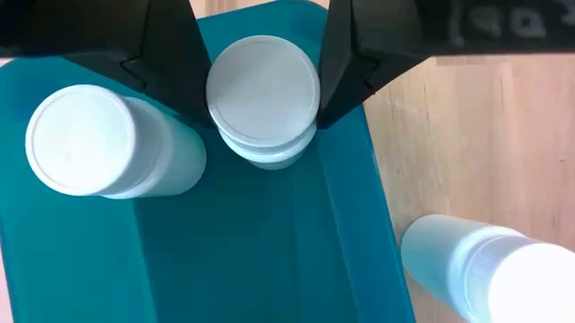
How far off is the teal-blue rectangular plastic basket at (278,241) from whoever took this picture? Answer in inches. 6.3 inches
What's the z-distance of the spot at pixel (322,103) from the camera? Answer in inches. 3.4 inches
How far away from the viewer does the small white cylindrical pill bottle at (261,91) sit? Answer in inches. 3.3 inches
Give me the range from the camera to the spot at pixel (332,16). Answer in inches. 3.1 inches
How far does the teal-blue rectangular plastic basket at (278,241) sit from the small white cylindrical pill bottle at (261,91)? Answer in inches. 3.9 inches
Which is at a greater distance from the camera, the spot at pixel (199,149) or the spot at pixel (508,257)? The spot at pixel (199,149)
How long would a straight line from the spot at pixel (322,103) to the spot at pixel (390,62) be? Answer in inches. 1.1 inches
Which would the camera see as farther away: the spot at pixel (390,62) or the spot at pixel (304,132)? The spot at pixel (304,132)
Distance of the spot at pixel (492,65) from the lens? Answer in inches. 6.5 inches
